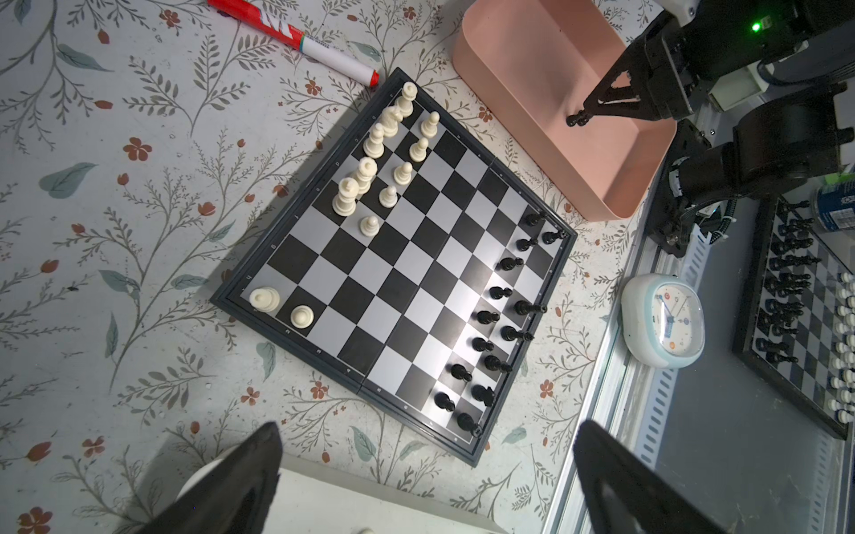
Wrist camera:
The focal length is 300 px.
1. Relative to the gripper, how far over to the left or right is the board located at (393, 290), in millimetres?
My estimate is 27 mm left.
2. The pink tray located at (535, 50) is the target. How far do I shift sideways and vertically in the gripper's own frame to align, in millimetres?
Shift 139 mm right and 145 mm up.
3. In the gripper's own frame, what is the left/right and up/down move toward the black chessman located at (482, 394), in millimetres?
You'd move 51 mm right and 124 mm down.
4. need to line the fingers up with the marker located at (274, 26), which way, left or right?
I'd say left.
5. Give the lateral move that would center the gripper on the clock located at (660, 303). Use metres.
Best guess: 0.281 m right.
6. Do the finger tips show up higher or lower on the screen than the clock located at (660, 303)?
In the photo, the finger tips appear lower than the clock located at (660, 303).
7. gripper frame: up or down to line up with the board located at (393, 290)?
You'd move down.
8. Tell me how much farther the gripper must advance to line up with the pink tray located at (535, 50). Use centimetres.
38.1 cm along the approach axis.
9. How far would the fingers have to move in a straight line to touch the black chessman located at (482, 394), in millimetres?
Approximately 185 mm.
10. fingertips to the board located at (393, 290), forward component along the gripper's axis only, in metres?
0.162 m forward.
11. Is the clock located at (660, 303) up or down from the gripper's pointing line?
It's down.
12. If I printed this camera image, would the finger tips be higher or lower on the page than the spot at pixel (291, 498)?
The finger tips are higher in the camera image.
